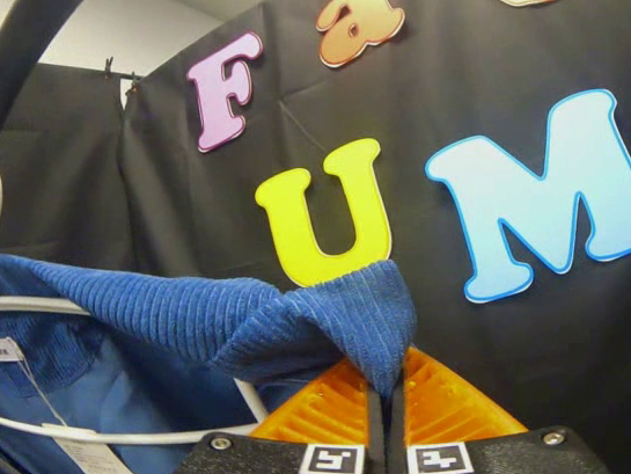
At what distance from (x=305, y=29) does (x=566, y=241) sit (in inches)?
30.25

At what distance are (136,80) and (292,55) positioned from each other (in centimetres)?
65.1

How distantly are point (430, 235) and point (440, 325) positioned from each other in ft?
0.570

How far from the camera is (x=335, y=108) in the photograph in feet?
2.385

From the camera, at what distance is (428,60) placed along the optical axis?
1.968ft

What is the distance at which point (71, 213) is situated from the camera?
0.945m

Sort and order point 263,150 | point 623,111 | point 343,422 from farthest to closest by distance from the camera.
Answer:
point 263,150 → point 623,111 → point 343,422

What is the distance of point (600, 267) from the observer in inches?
17.20

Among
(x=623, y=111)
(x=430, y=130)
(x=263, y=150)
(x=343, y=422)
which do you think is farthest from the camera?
(x=263, y=150)

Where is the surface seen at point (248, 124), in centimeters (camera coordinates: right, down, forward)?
(-17.1, -30.1, 85.7)

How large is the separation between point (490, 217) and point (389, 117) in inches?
11.35

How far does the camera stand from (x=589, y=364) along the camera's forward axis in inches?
17.41

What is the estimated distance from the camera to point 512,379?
51.0cm

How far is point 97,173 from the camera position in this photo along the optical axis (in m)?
1.024

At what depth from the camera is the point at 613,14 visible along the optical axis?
38.3cm

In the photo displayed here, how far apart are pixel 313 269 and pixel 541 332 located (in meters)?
0.444

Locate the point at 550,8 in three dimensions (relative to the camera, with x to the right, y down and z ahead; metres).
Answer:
(0.417, -0.464, 0.451)

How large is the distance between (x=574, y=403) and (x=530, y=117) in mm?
564

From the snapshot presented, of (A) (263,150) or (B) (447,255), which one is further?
(A) (263,150)

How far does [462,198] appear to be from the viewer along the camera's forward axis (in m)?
0.562

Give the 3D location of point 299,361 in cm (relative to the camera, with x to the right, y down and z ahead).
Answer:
(-0.8, 5.6, 14.0)

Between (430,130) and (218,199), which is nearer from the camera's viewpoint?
(430,130)

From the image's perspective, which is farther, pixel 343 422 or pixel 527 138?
pixel 527 138
